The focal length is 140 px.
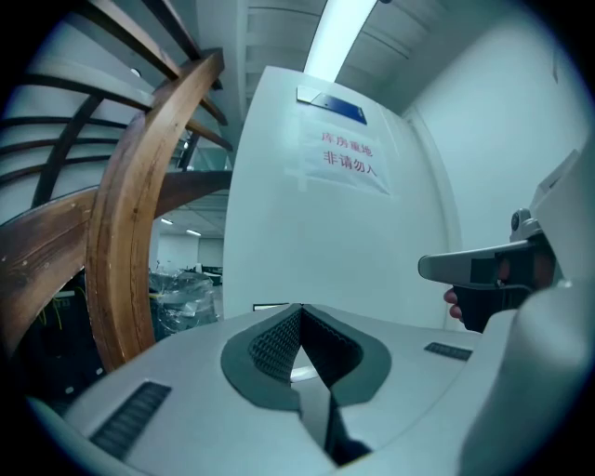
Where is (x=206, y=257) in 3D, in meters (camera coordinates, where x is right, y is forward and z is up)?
(-2.716, 3.684, -0.625)

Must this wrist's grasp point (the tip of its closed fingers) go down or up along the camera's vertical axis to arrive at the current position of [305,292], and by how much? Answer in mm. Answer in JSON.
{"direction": "down", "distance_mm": 58}

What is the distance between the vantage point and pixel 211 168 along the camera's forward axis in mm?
2215

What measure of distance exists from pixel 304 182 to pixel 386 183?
0.278 m

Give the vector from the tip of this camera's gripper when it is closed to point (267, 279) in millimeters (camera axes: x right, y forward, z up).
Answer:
(-68, 144, -27)

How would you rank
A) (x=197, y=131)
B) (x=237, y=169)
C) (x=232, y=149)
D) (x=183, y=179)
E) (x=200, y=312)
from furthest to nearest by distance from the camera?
(x=232, y=149), (x=200, y=312), (x=183, y=179), (x=197, y=131), (x=237, y=169)

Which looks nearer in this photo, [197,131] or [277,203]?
[277,203]

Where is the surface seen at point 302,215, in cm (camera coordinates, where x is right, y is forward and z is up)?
(0.7, 29.2, 4.5)

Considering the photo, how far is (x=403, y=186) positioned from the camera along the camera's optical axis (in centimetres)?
41.5

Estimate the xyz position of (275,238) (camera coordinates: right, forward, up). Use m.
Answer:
(-0.046, 0.270, -0.003)

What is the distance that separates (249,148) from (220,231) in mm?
3926

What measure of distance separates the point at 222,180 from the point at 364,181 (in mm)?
1407

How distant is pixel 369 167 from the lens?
0.374m

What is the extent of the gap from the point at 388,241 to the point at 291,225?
27.4 cm

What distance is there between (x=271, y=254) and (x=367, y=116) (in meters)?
0.641

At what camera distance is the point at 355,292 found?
0.302m

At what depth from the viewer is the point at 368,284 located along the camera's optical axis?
31.5cm

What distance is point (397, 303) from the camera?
1.099ft

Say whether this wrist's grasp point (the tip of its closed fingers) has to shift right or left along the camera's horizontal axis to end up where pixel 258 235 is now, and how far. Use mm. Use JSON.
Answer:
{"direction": "left", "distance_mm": 85}

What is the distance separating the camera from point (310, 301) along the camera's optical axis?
270mm

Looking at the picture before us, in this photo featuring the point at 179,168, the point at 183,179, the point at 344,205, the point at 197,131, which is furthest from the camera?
the point at 179,168

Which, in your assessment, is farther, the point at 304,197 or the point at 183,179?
the point at 183,179

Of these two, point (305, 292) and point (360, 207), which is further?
point (360, 207)

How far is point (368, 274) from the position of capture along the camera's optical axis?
31.8 centimetres

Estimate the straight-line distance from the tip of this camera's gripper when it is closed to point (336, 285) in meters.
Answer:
0.201

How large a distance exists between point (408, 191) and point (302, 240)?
1.453 ft

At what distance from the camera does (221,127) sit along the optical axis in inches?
36.52
